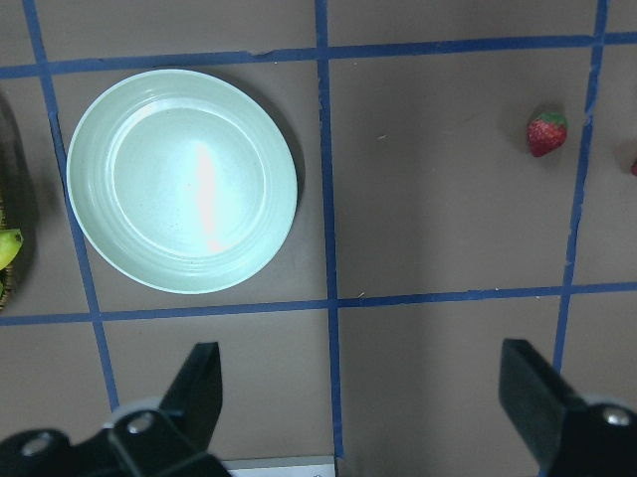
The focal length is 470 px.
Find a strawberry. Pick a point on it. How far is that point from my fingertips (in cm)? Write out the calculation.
Where the fingertips would meet: pixel (359, 350), depth ≈ 15.9 cm
Strawberry: pixel (547, 129), depth ≈ 39.5 cm
Ahead = object depth − fingertip depth = 39.5 − 15.9 = 23.6 cm
Right of the fingertips ≈ 17.7 cm
Down from the fingertips ≈ -13.0 cm
Distance = √(ahead² + right² + down²) = √(23.6² + 17.7² + (-13.0)²) = 32.2 cm
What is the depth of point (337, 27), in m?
0.391
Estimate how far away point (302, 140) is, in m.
0.418
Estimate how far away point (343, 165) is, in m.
0.426
